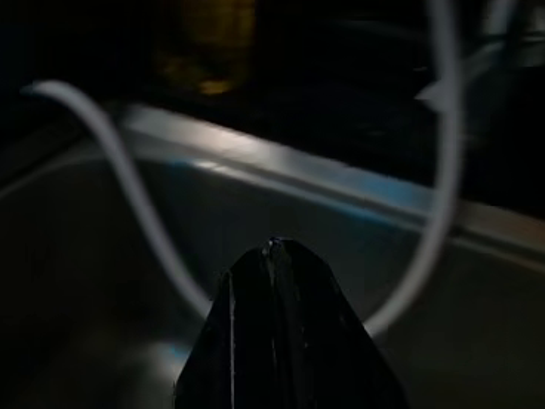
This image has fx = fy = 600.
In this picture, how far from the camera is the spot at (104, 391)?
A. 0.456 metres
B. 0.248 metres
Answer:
A
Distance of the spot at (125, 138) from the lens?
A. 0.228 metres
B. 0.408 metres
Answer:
B
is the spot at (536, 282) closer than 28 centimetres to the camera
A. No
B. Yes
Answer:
A
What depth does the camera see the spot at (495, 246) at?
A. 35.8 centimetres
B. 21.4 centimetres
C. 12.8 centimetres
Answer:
A
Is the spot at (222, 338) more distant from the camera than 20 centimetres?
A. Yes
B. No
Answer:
B
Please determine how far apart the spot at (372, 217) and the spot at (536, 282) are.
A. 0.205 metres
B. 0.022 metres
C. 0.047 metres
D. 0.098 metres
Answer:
D
